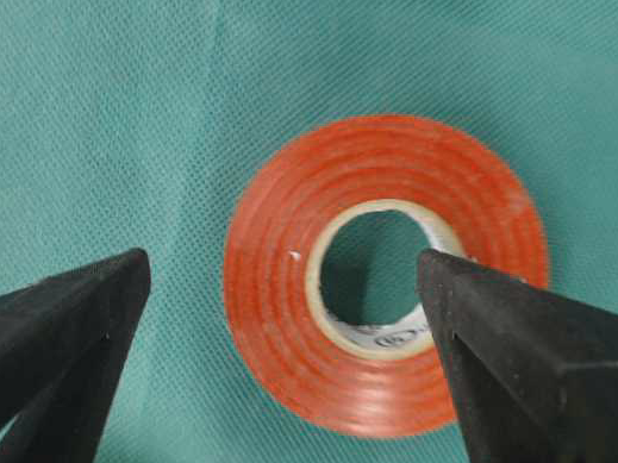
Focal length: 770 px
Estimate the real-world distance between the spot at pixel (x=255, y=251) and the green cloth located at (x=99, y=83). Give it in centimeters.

5.5

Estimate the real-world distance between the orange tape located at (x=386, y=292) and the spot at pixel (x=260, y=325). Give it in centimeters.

3.6

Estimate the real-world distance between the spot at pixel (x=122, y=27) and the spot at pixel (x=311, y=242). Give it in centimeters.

6.7

